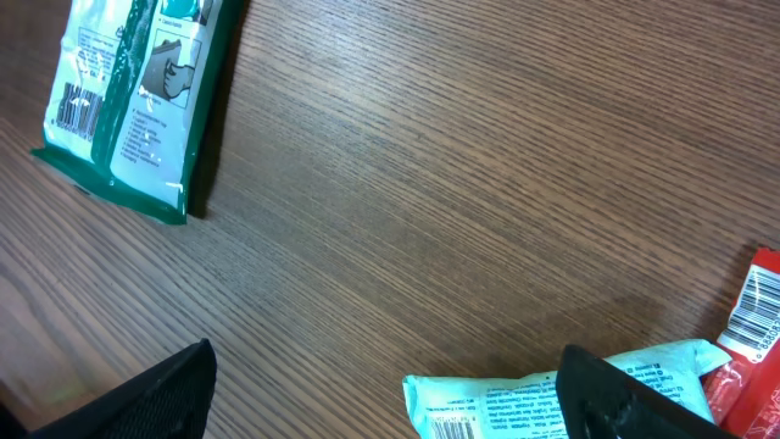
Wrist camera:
1. To move the barcode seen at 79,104 off the picture by the shortest route, should it be slid right or left?
Left
2. Going from the top of the image toward the bottom, which do you get to later: the pale green wipes packet seen at 458,407 or the barcode?
The pale green wipes packet
3. Should a person facing the camera turn left to look at the green package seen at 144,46?
No
4. Were both items moved onto the same ray from the camera without changing their distances, which would be the occluded one, the green package or the pale green wipes packet seen at 458,407?
The green package
5. With the camera looking straight north, which compass direction, east or west, leads from the barcode toward the pale green wipes packet seen at 458,407?
East
6. To avoid crossing, the arm entering from the image's right edge should take which object, the pale green wipes packet seen at 458,407 or the green package?
The pale green wipes packet
